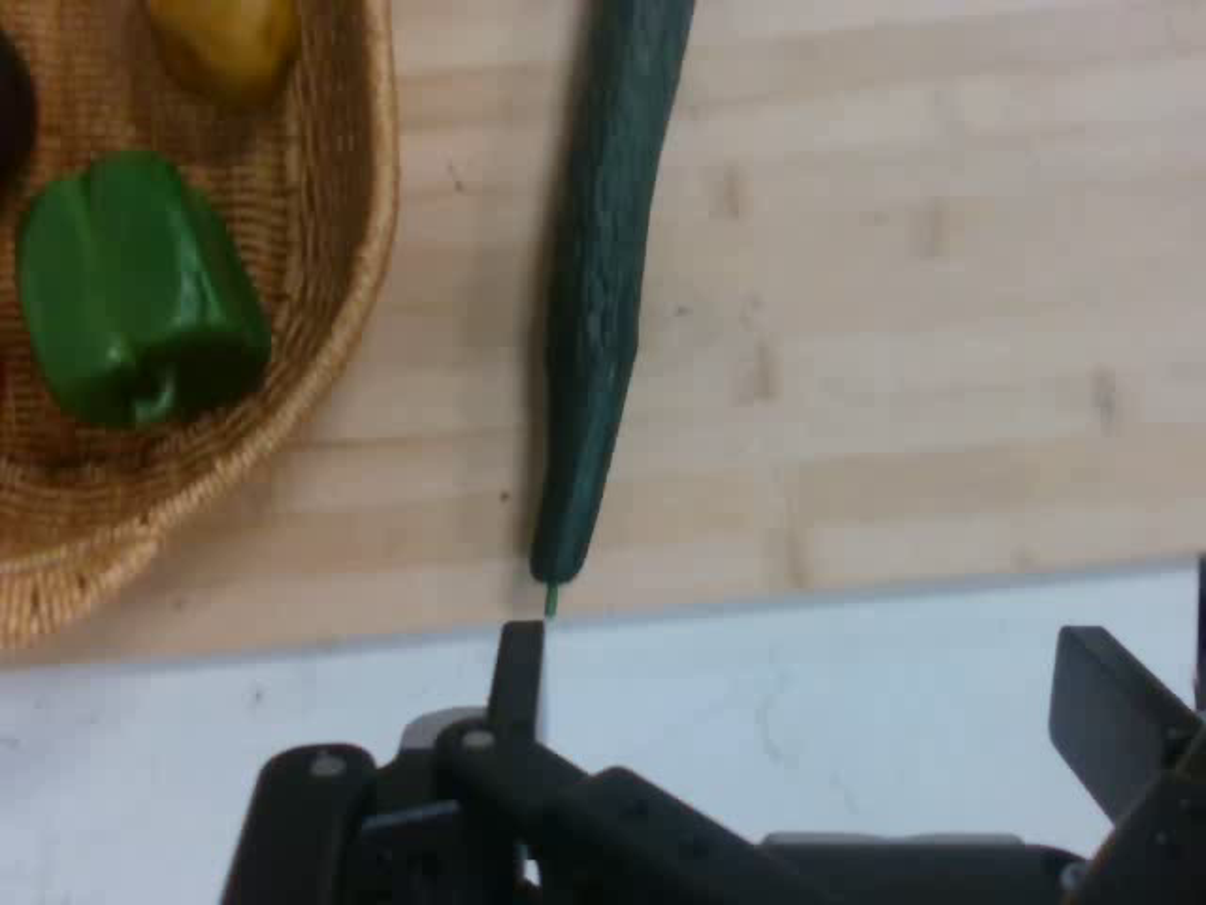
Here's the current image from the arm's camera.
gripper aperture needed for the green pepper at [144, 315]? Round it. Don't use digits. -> Seven centimetres.
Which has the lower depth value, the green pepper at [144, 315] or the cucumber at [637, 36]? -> The green pepper.
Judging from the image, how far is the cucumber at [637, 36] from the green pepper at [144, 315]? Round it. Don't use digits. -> Nineteen centimetres.
